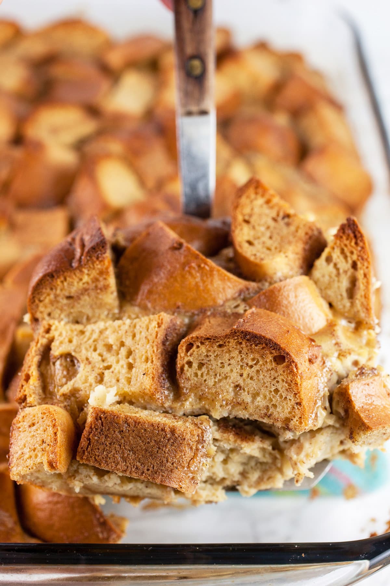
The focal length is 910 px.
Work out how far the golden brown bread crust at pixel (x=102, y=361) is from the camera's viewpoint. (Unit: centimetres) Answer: 21.2 cm.
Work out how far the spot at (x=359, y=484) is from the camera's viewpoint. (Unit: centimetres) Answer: 24.6 cm.
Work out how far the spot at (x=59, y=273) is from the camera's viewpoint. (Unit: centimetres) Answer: 21.8 cm.
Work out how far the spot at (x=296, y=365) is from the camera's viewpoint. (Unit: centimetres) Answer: 19.7 cm.
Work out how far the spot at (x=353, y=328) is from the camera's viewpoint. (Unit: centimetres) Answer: 21.9 cm.
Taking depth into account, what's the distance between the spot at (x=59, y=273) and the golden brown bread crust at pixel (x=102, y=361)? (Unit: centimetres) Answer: 2.4 cm.
